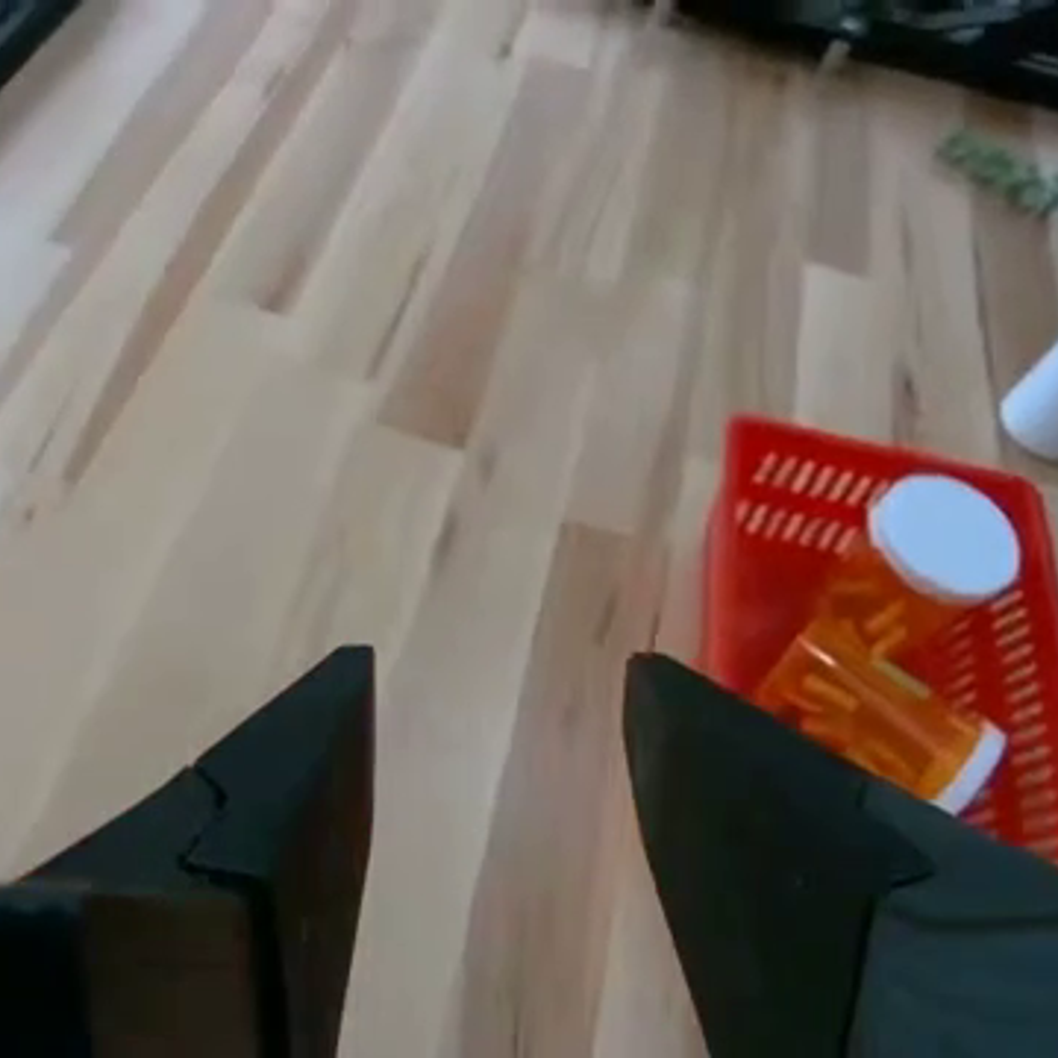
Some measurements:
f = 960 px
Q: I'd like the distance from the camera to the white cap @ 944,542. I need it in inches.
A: Approx. 11.8 in
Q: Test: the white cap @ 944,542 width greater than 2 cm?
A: Yes
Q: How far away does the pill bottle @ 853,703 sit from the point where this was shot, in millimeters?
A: Approx. 303 mm
